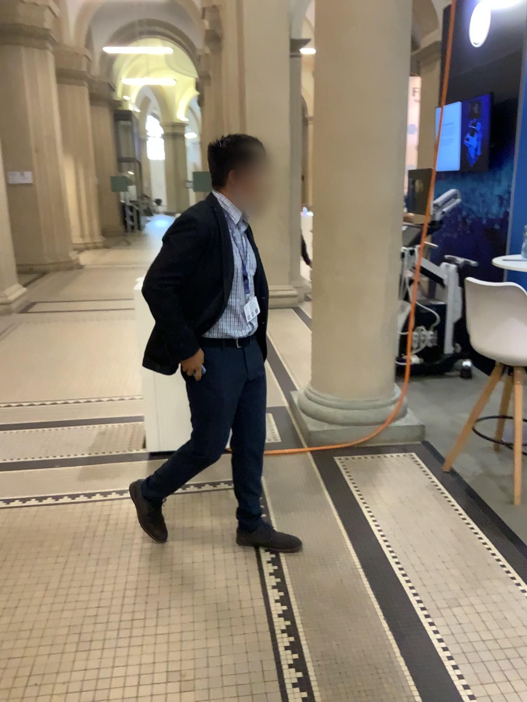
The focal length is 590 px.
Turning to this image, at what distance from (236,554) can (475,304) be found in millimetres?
1640

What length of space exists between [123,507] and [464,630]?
5.38 feet

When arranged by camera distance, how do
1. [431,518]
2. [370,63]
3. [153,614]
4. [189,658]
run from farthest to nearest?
[370,63] → [431,518] → [153,614] → [189,658]

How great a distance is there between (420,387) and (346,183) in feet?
6.15

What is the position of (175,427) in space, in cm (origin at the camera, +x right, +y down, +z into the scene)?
(-49, 43, 322)

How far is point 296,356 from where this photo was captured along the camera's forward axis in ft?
16.1

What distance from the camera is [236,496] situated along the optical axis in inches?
101

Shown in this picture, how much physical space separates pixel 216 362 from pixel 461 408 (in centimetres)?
236

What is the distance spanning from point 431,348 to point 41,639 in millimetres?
3545

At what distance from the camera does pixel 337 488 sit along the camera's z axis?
306 cm

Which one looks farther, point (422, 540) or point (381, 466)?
point (381, 466)

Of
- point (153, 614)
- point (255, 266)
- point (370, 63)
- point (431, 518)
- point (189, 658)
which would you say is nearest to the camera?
point (189, 658)

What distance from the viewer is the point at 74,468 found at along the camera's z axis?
3318mm

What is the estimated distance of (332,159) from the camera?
3.24 meters

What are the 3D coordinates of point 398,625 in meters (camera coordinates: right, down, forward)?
(0.47, 0.98, 2.09)

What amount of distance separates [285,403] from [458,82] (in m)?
2.95

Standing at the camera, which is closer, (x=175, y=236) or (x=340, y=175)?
(x=175, y=236)

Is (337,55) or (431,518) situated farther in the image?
(337,55)

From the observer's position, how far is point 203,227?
2.11 meters

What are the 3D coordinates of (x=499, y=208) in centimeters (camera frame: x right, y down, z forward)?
(180, -108, 451)

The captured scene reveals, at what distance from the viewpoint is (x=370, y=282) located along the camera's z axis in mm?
3395

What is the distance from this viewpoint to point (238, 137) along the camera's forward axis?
2.12 m

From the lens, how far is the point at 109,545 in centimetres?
259
